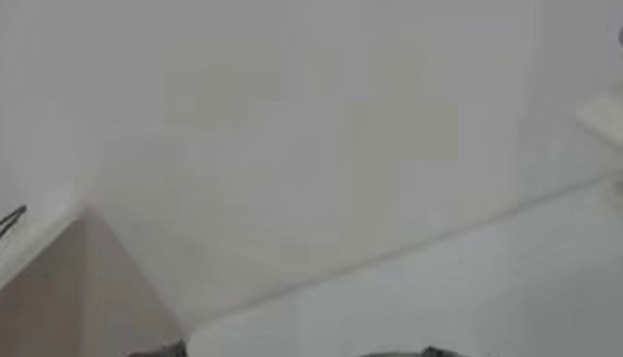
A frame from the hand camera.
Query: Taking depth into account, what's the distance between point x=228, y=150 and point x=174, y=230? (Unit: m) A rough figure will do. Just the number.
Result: 0.12
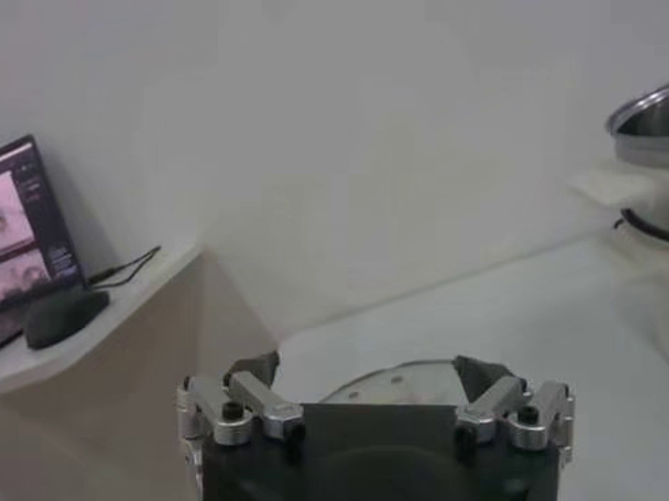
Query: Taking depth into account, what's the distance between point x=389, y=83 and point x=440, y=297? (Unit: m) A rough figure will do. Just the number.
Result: 0.32
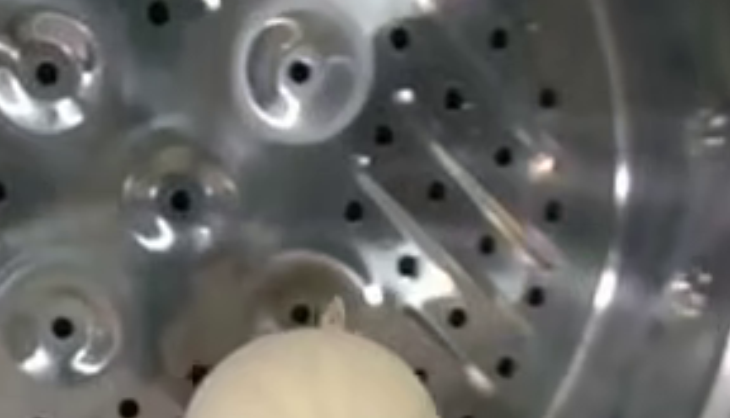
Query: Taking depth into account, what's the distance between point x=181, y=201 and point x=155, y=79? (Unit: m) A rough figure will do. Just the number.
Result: 0.04
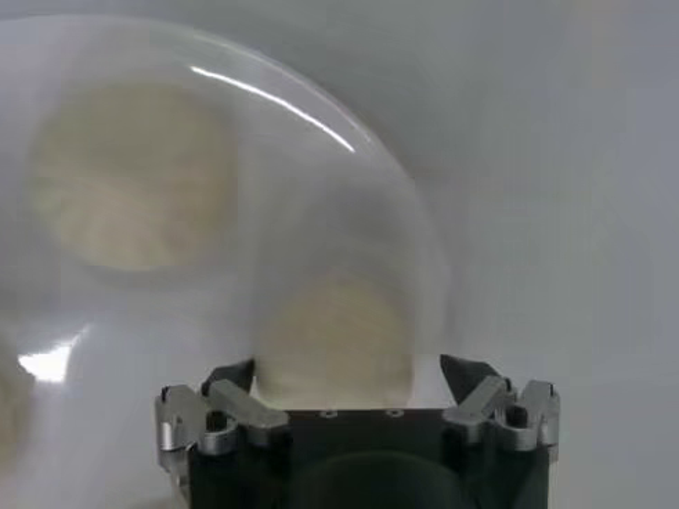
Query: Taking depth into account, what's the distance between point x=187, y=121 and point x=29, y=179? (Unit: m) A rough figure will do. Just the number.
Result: 0.07
